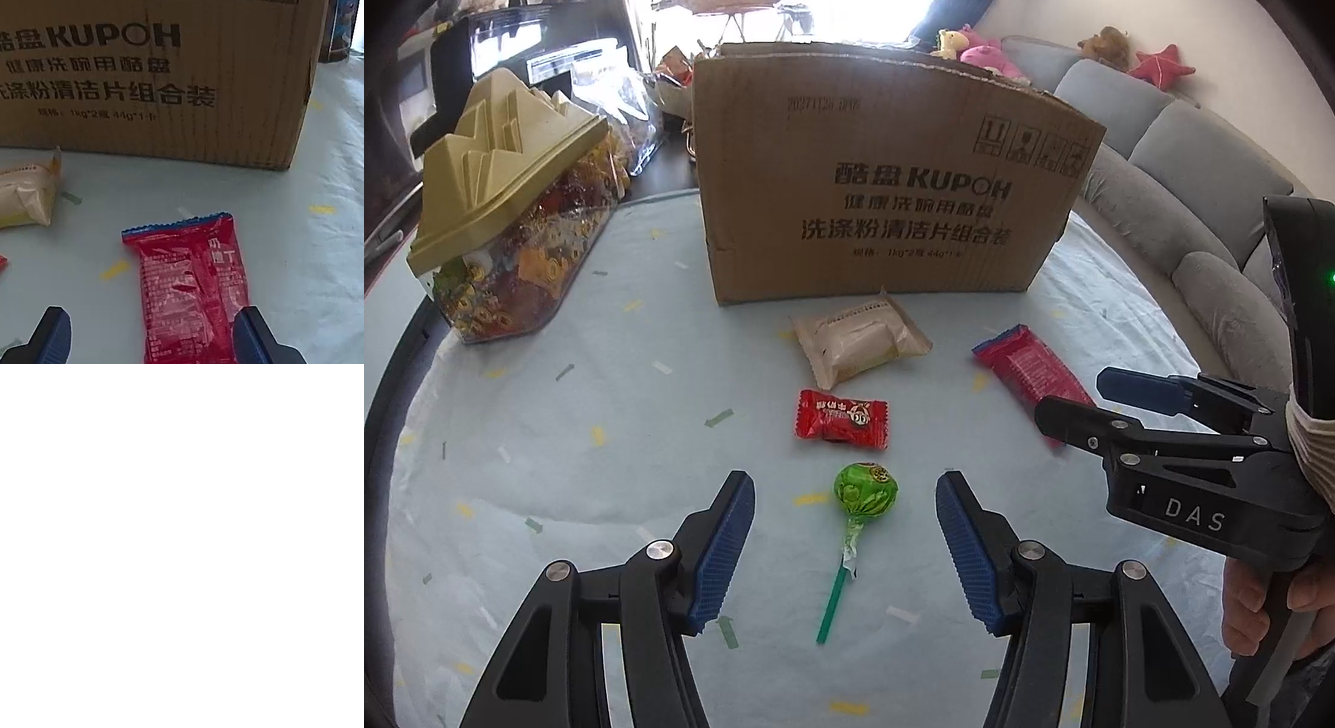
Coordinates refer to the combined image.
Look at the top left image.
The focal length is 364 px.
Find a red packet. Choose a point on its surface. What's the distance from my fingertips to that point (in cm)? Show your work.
Where the fingertips would meet: pixel (154, 316), depth ~ 12.9 cm
Red packet: pixel (191, 303), depth ~ 14.9 cm
Ahead = object depth - fingertip depth = 14.9 - 12.9 = 2.0 cm
Right of the fingertips ~ 1.6 cm
Down from the fingertips ~ 0.0 cm
Straight-line distance = sqrt(ahead**2 + right**2 + down**2) = sqrt(2.0**2 + 1.6**2 + 0.0**2) = 2.6 cm
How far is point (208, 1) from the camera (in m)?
0.126
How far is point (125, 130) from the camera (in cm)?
20.3
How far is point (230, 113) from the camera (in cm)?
17.5
